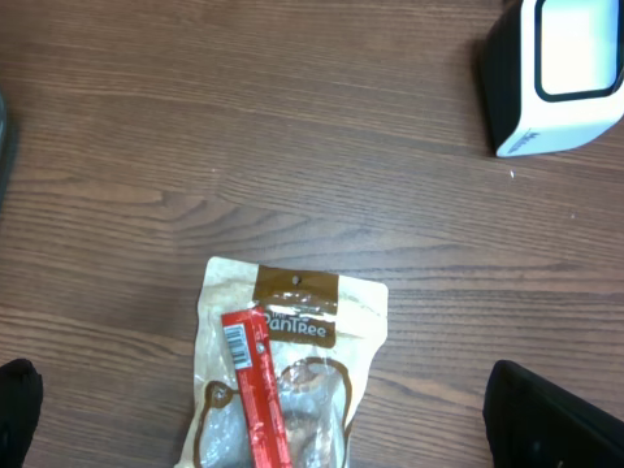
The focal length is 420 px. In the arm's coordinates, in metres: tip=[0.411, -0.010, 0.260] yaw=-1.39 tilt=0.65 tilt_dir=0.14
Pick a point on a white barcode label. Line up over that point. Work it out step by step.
White barcode label: pixel (234, 332)
Spot straight below the gripper: (244, 338)
Error right in the picture: about -0.008 m
Error up in the picture: about 0.005 m
Picture right, in the arm's axes = (cos(yaw), sin(yaw)) = (cos(-1.39), sin(-1.39)) = (0.180, -0.984)
Picture up, in the arm's axes = (-sin(yaw), cos(yaw)) = (0.984, 0.180)
Move = error right * picture right + error up * picture up = -0.008 * (0.180, -0.984) + 0.005 * (0.984, 0.180) = (0.003, 0.009) m
Goal = tip + move = (0.411, -0.010) + (0.003, 0.009) = (0.414, -0.001) m
Length of the move = sqrt(0.003^2 + 0.009^2) = 0.009 m
Lined up before the move (within 0.02 m)? 0.009 < 0.02, so yes
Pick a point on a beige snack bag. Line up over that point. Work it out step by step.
Beige snack bag: pixel (326, 310)
Spot straight below the gripper: (244, 338)
Error right in the picture: about 0.067 m
Error up in the picture: about 0.023 m
Picture right, in the arm's axes = (cos(yaw), sin(yaw)) = (cos(-1.39), sin(-1.39)) = (0.180, -0.984)
Picture up, in the arm's axes = (-sin(yaw), cos(yaw)) = (0.984, 0.180)
Move = error right * picture right + error up * picture up = 0.067 * (0.180, -0.984) + 0.023 * (0.984, 0.180) = (0.035, -0.062) m
Goal = tip + move = (0.411, -0.010) + (0.035, -0.062) = (0.446, -0.072) m
Length of the move = sqrt(0.035^2 + (-0.062)^2) = 0.071 m
Lined up before the move (within 0.02 m)? 0.071 >= 0.02, so no
